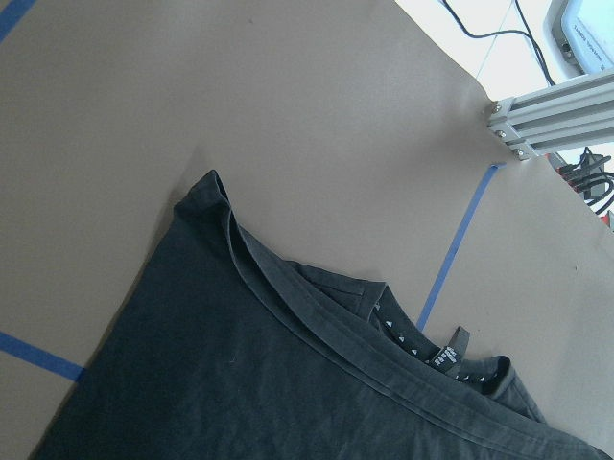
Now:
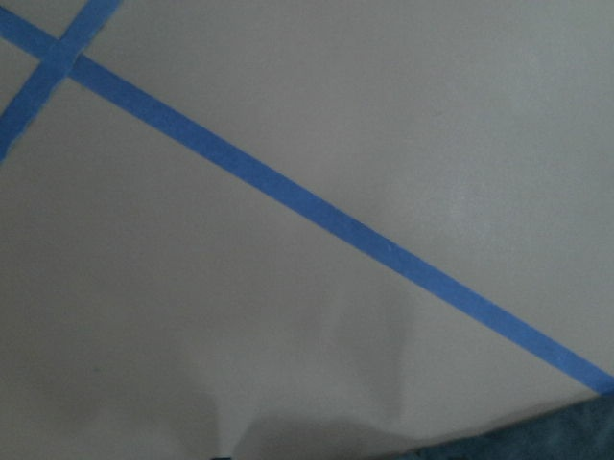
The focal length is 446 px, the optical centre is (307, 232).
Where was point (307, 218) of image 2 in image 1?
[2, 352]
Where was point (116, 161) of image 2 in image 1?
out of view
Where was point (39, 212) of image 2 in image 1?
out of view
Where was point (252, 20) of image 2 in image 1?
out of view
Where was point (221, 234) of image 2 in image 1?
out of view
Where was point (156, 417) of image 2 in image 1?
out of view
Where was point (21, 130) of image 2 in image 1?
out of view
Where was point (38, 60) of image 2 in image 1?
out of view
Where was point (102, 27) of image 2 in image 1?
out of view
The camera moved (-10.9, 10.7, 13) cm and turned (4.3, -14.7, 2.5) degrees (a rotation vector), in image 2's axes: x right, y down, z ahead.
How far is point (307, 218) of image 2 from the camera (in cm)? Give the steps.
Match in image 1: (2, 352)
Lens distortion: small
Corrected for the turn = (2, 352) rotated by (-4.3, 14.7, -2.5) degrees = (148, 381)
Parallax in y = 381 - 218 = 163 px
Pixels from centre = 381 - 232 = 149 px
Depth = (focal length * move down - pixels from centre * move ahead) / parallax = (446 * 10.7 - 149 * 13) / 163 = (4772.2 - 1937) / 163 = 2835.2 / 163 = 17.4 cm
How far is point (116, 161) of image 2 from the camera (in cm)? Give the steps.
Match in image 1: out of view, so can't triangulate
Depth by eye ~ 16.0 cm
